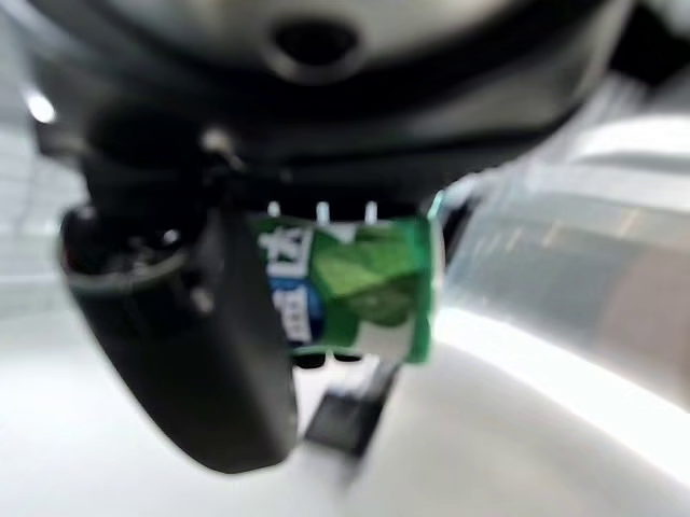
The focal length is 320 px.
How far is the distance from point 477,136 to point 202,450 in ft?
0.290

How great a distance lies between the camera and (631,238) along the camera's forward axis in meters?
0.446

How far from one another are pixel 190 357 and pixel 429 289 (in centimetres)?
6.2

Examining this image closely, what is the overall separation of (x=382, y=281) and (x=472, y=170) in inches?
1.38

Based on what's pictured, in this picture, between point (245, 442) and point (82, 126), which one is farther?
point (245, 442)

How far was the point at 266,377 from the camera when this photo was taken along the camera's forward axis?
0.074 m

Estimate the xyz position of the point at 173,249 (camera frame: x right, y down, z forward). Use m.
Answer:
(-0.031, -0.004, 0.058)

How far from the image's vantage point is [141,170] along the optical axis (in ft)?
0.189

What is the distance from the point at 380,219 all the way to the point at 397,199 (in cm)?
1.1

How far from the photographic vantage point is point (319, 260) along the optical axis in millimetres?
85

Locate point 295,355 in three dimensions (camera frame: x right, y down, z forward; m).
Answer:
(-0.015, 0.026, 0.098)

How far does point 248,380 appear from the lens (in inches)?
2.75

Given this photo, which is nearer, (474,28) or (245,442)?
(474,28)

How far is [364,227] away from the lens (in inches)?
3.44

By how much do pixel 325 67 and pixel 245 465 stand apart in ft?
0.296

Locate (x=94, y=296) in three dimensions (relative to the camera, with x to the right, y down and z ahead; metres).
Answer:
(-0.042, 0.005, 0.054)

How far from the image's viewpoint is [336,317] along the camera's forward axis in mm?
87

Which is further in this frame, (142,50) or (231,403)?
(231,403)

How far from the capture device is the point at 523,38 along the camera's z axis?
4.1 centimetres

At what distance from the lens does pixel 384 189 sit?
70 mm
